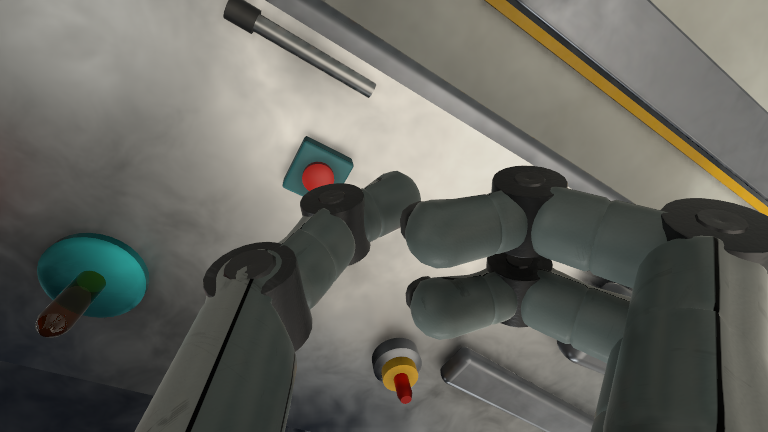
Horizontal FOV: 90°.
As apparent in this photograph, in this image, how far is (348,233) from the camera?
103mm

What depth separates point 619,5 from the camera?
0.515 metres

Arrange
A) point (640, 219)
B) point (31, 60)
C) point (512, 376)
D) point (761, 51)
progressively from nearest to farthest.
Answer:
point (640, 219), point (31, 60), point (512, 376), point (761, 51)

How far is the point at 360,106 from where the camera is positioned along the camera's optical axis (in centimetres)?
39.9

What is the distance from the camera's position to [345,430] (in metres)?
0.603

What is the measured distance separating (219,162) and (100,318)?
0.802 feet

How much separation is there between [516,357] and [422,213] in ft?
1.936

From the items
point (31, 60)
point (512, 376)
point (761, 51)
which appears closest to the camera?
point (31, 60)

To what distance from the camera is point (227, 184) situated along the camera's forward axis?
41.1cm

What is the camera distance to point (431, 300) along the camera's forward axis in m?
0.093

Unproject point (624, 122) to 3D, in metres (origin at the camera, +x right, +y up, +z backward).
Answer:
(0.898, 0.349, -1.449)

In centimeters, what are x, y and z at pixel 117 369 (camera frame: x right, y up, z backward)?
(-33.5, -19.3, -48.8)

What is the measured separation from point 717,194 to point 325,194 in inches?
83.68

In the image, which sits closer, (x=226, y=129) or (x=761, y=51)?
(x=226, y=129)

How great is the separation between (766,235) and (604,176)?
1.688 metres

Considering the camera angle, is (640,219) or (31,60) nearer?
(640,219)

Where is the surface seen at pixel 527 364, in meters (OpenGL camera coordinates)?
(0.224, -0.232, -0.606)

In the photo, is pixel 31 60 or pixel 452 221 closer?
pixel 452 221

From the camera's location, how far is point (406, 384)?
49.8 cm

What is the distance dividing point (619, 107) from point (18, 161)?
5.377ft

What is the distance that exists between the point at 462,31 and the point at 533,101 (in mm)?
356

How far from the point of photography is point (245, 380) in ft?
0.202

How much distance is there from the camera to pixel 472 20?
1215mm
